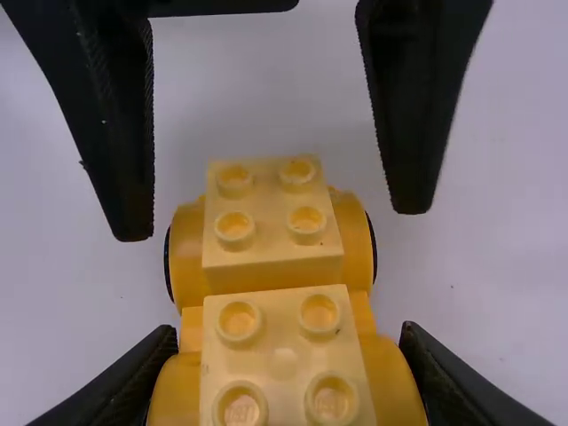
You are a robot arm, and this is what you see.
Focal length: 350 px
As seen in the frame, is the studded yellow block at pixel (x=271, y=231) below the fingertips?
no
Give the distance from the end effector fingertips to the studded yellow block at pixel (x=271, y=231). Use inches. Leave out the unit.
1.3
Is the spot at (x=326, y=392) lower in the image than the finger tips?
yes
